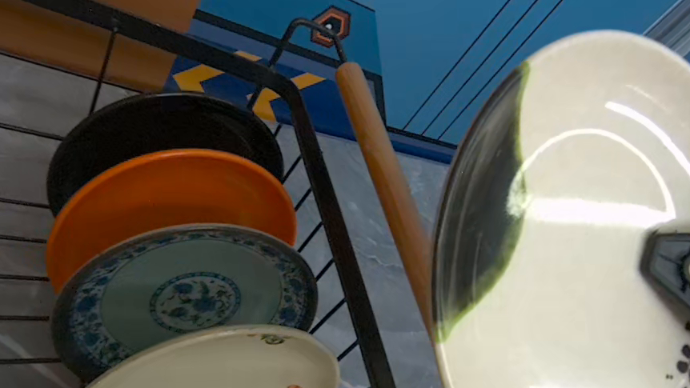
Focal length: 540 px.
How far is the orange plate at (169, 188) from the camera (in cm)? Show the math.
Actual span ≈ 13.0 cm
Edges: (50, 233), (283, 186)
Apparent span = sqrt((283 - 50)^2 + (233 - 186)^2) = 238 px
Depth = focal length * actual span / apparent span = 540 * 13.0 / 238 = 29.5 cm
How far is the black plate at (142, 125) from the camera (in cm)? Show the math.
Actual span ≈ 12.8 cm
Edges: (50, 161), (269, 129)
Apparent span = sqrt((269 - 50)^2 + (161 - 129)^2) = 221 px
Depth = focal length * actual span / apparent span = 540 * 12.8 / 221 = 31.3 cm
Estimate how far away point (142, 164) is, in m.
0.28
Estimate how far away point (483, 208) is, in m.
0.16
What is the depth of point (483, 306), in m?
0.16
